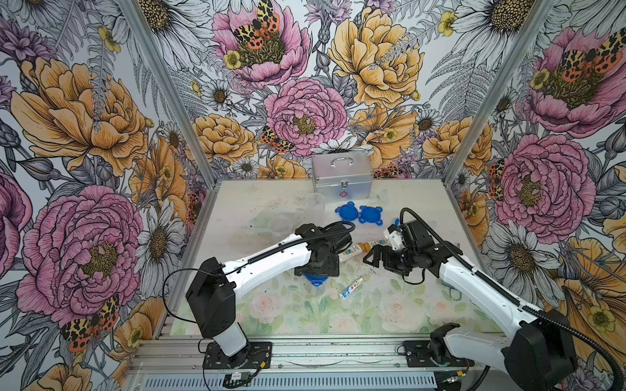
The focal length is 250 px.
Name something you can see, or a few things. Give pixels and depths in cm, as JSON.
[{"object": "toothpaste tube front", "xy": [345, 292], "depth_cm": 87.2}, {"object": "blue lid", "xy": [369, 214], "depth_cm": 110.2}]
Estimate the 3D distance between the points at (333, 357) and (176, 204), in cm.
79.5
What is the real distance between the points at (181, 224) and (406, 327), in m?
0.932
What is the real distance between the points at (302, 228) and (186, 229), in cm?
71.3
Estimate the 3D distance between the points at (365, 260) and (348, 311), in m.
0.196
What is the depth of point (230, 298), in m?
0.420
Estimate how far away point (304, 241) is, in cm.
54.6
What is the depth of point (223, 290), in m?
0.427
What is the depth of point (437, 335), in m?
0.666
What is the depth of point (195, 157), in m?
1.116
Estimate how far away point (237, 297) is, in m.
0.455
